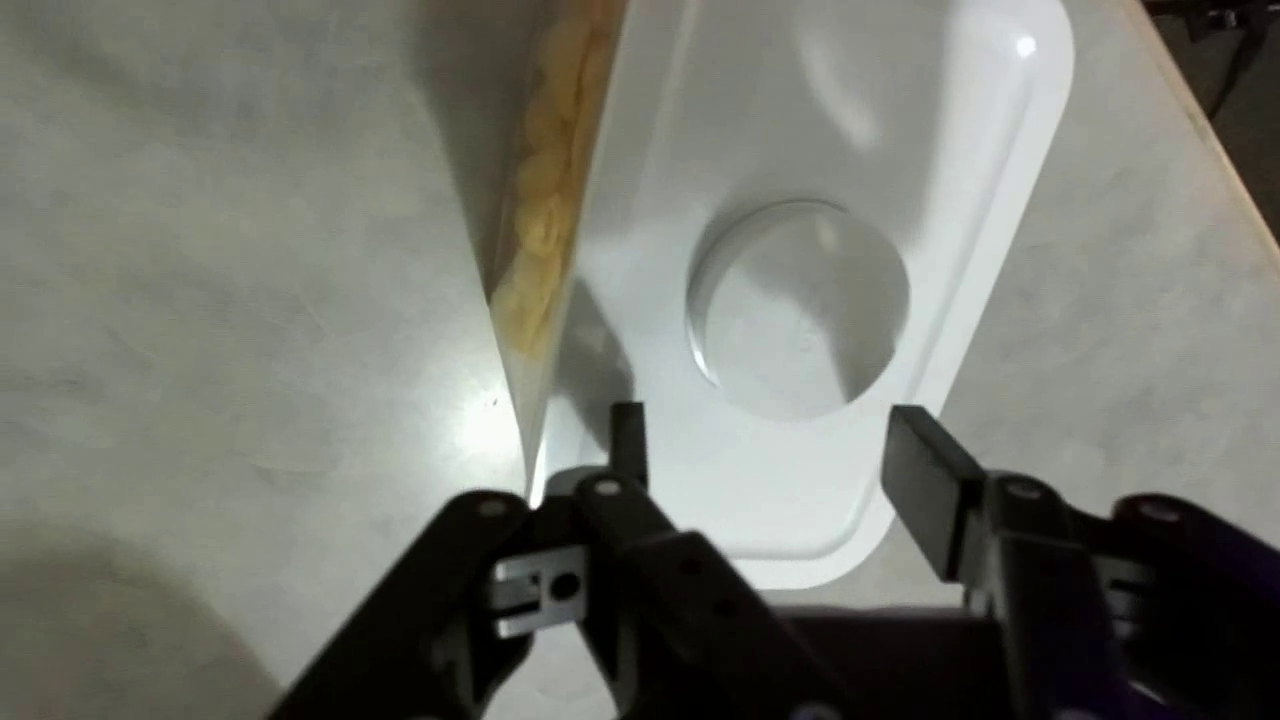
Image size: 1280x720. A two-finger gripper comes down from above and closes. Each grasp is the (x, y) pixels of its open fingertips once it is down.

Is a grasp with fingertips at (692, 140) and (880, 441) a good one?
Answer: No

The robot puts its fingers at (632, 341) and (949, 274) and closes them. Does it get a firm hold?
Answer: Yes

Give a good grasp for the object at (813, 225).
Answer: [[638, 347], [941, 316]]

